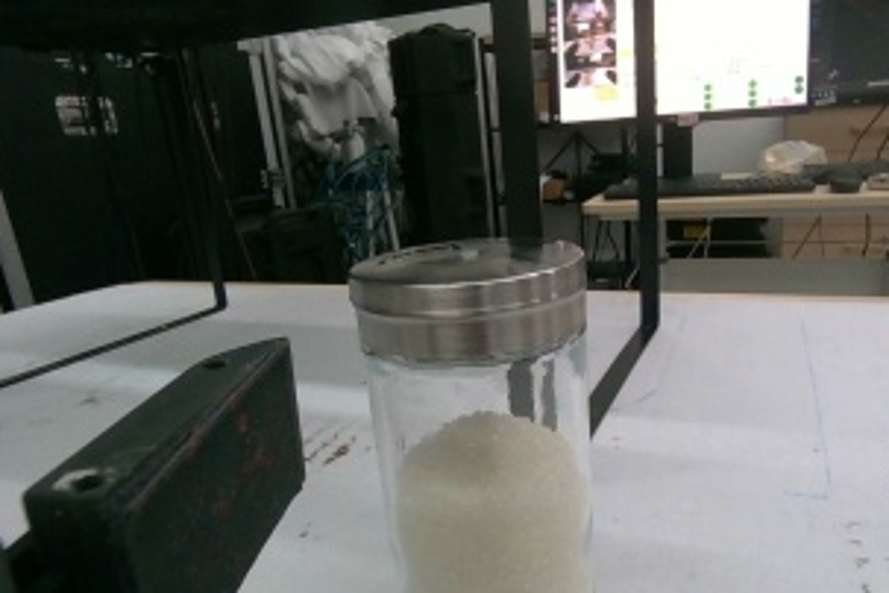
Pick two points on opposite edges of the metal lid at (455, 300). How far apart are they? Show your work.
True size: about 4.4 cm
Edges: (353, 300), (582, 300)
Size in the image = 582 - 353 = 229 px
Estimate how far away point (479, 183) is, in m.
2.57
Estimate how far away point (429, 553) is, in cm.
13.0
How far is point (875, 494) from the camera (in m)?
0.21
